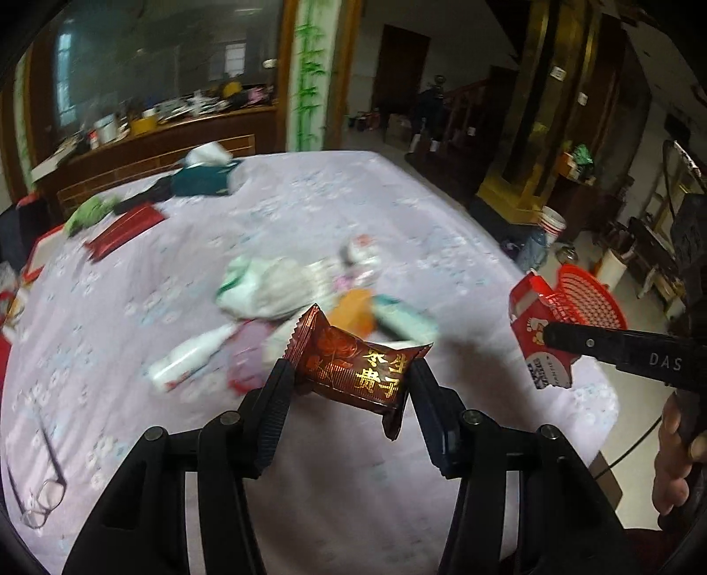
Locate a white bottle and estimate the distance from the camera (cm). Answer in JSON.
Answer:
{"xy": [190, 358], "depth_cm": 21.8}

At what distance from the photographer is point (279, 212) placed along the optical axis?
0.444m

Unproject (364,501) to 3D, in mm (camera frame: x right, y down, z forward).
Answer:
(10, 165, 171)

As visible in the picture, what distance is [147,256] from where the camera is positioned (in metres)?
0.333

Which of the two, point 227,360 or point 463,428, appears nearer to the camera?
point 463,428

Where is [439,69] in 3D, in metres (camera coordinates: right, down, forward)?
(1.581, -4.063, 3.459)

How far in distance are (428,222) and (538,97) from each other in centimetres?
187.2

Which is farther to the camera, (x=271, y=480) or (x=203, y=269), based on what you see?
(x=203, y=269)

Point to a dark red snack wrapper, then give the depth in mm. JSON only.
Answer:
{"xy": [358, 361], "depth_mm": 116}

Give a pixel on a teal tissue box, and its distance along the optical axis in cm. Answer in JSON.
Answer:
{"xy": [203, 182], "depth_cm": 44.3}

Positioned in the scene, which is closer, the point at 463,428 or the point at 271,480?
the point at 463,428

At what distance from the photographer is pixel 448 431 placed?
0.069 metres

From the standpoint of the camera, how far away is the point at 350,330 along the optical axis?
0.717 feet

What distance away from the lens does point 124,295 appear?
0.905 feet

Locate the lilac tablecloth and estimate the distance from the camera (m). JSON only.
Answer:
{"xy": [309, 208], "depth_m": 0.464}

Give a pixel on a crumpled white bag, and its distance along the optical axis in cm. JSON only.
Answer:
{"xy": [265, 288], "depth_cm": 22.6}

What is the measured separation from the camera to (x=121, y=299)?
0.886ft

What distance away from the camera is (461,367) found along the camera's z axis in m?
0.272

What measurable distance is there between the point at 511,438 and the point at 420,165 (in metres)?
3.292

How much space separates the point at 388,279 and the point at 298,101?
109.4cm

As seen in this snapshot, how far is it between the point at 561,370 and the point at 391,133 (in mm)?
3950

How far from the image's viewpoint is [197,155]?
445 millimetres

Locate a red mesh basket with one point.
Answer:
[583,301]
